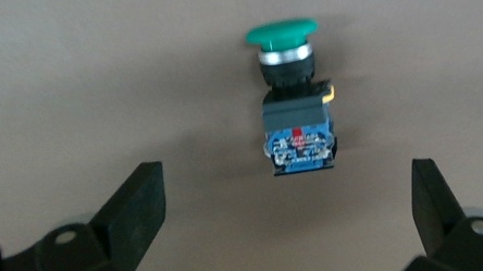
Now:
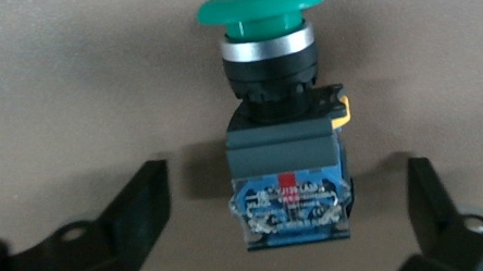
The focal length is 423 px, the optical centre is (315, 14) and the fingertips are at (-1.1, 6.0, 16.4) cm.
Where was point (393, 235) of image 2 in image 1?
[364, 173]
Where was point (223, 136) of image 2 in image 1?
[260, 108]
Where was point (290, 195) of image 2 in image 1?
[299, 141]
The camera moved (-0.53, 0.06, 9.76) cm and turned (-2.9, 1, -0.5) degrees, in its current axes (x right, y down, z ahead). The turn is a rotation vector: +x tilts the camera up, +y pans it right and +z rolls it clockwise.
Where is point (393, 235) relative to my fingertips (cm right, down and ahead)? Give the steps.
Same point in image 1: (364, 173)
Lens distortion: small
Corrected for the turn = (364, 173) rotated by (2.9, -1, 0.5) degrees = (354, 149)
Disparity in y = 149 - 235 = -86 px
Pixels from centre = 149 - 14 = 135 px
Depth = (focal length × move down - pixels from centre × move ahead) / disparity = (423 × 0.06 - 135 × 9.76) / (-86) = (25.38 - 1317.6) / (-86) = -1292.22 / (-86) = 15.0 cm
Right of the camera = (x - centre x) × depth / focal length = (393 - 315) × 15.0 / 423 = 2.8 cm
Down from the camera = (y - centre y) × depth / focal length = (235 - 14) × 15.0 / 423 = 7.8 cm
From the fingertips = (right, down, depth) - fingertips = (2.8, 7.8, 15.0) - (-1.1, 6.0, 16.4) = (3.9, 1.8, -1.4) cm
Between the fingers? no
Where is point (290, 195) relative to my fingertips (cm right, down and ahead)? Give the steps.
Same point in image 1: (299, 141)
Lens distortion: small
Corrected for the turn = (299, 141) rotated by (2.9, -1, 0.5) degrees = (291, 118)
Disparity in y = 118 - 195 = -77 px
Pixels from centre = 118 - 14 = 104 px
Depth = (focal length × move down - pixels from centre × move ahead) / disparity = (423 × 0.06 - 104 × 9.76) / (-77) = (25.38 - 1015.04) / (-77) = -989.66 / (-77) = 12.9 cm
Right of the camera = (x - centre x) × depth / focal length = (290 - 315) × 12.9 / 423 = -0.8 cm
Down from the camera = (y - centre y) × depth / focal length = (195 - 14) × 12.9 / 423 = 5.5 cm
From the fingertips = (right, down, depth) - fingertips = (-0.8, 5.5, 12.9) - (-1.1, 6.0, 16.4) = (0.3, -0.5, -3.5) cm
Between the fingers? maybe
